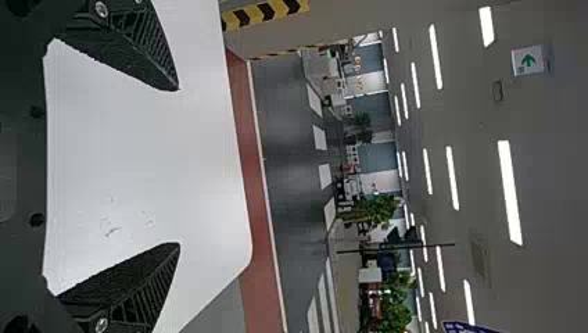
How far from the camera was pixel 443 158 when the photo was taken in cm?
664.2

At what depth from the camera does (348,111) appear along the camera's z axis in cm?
1172.7

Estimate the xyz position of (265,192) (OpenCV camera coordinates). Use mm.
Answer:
(-352, 288, 3228)

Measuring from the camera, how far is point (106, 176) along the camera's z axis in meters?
0.281

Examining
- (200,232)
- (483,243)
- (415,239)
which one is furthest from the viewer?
(415,239)

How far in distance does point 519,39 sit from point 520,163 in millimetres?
1303

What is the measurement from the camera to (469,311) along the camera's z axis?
19.346ft

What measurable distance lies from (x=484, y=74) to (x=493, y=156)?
1090 millimetres

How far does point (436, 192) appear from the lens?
763.8cm

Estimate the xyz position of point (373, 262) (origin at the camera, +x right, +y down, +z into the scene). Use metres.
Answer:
(3.120, 4.054, 12.469)

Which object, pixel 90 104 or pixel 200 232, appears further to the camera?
pixel 200 232

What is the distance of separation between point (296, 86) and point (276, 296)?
377.2 centimetres

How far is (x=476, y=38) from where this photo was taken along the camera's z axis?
404.1 centimetres

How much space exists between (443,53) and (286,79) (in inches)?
121.43

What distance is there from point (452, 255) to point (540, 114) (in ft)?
15.736

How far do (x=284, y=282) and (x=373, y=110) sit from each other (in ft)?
30.265

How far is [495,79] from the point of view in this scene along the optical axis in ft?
11.978

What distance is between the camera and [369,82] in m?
11.226

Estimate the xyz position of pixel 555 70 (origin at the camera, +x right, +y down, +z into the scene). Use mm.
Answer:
(2184, -809, 2539)

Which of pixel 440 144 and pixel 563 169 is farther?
pixel 440 144

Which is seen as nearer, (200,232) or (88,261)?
(88,261)

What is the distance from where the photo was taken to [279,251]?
11.166ft

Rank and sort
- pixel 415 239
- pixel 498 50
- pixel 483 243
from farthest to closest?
1. pixel 415 239
2. pixel 483 243
3. pixel 498 50
